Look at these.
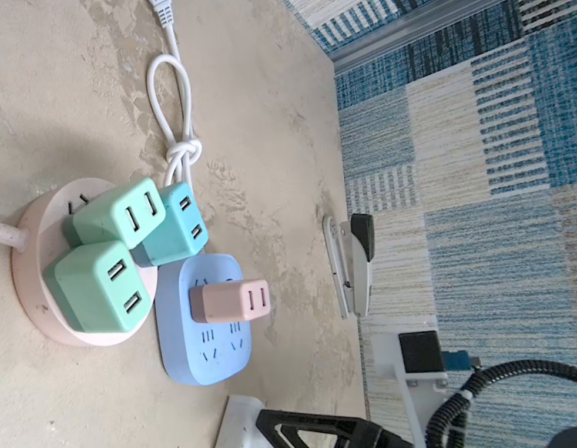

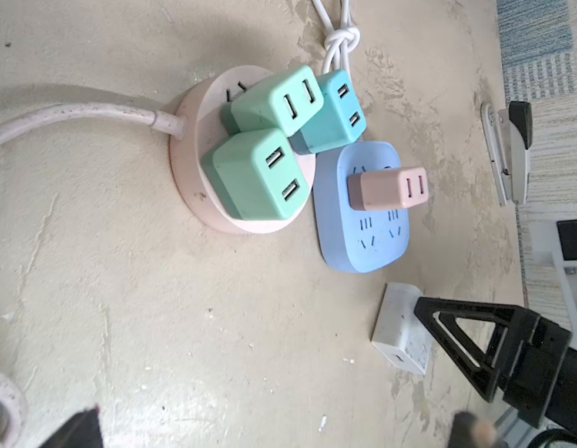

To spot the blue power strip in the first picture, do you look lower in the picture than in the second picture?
yes
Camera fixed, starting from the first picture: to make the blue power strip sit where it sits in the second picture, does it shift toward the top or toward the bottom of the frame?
toward the top
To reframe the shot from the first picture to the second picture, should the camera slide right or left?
left
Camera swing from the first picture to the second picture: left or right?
left
